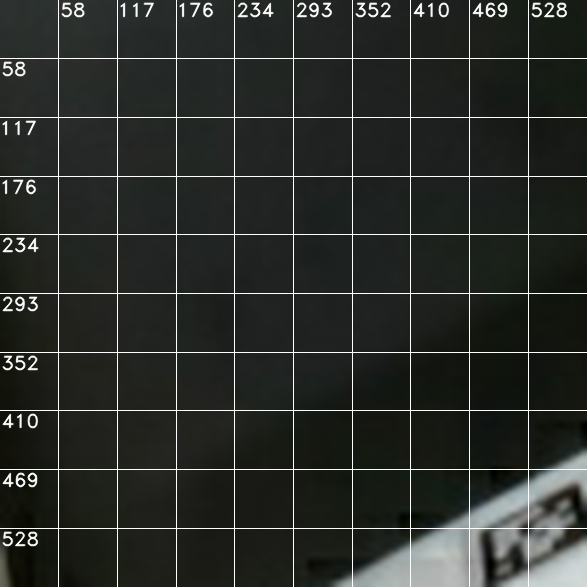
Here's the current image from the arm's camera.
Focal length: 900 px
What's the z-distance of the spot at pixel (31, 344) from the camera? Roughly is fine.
around 0.19 m
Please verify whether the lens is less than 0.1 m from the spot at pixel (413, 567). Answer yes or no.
no
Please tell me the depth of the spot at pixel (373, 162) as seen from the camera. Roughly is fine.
around 0.18 m
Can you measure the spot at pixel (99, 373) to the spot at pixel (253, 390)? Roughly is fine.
around 0.03 m
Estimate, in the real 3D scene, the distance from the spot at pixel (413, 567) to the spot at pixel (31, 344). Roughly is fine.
around 0.08 m
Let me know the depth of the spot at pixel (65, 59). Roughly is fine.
around 0.19 m
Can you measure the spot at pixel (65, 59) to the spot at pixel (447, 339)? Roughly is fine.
around 0.08 m
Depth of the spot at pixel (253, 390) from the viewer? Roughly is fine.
around 0.19 m
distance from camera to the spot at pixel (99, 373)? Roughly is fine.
around 0.19 m
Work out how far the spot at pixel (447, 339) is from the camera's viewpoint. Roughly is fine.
around 0.18 m
